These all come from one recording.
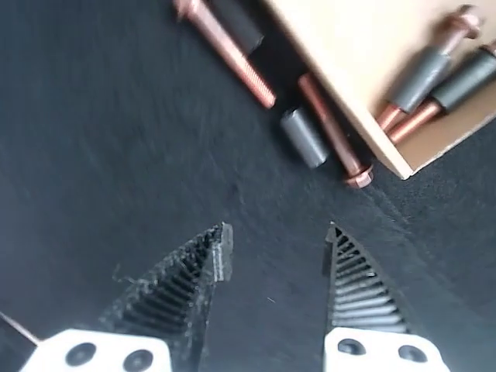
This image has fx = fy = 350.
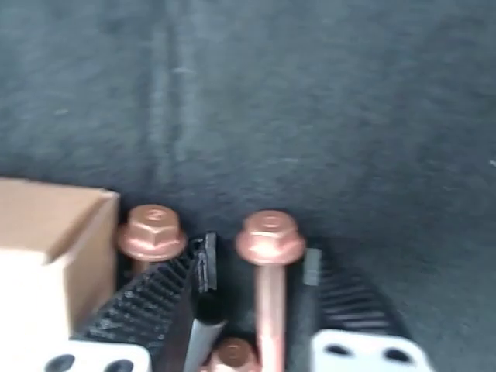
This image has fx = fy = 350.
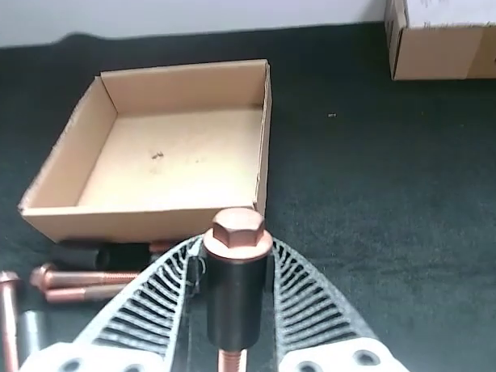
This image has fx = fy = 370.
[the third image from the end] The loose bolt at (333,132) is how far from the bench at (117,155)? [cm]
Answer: 13.7 centimetres
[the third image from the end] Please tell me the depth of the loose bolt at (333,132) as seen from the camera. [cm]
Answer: 21.8 centimetres
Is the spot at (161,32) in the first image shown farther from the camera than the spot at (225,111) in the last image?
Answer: no
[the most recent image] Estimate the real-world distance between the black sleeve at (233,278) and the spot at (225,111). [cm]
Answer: 24.9 centimetres
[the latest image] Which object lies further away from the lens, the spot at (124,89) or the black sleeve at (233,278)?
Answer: the spot at (124,89)
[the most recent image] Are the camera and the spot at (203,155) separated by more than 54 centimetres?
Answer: no
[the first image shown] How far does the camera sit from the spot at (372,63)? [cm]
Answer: 21.0 centimetres
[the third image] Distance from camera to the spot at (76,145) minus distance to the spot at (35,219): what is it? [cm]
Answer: 4.7 centimetres
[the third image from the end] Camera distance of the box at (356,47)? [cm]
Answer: 20.7 centimetres
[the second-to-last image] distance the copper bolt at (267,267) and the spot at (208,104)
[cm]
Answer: 4.9 centimetres
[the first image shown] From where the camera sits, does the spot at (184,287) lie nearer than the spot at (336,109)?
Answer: yes
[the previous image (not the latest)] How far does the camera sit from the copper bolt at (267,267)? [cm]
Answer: 10.1 centimetres
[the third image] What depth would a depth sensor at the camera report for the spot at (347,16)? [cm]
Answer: 41.2 centimetres
